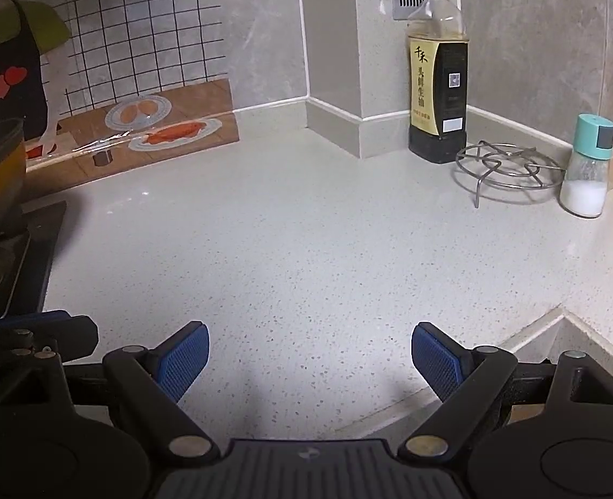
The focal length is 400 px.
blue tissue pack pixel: Not in the image
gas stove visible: Yes
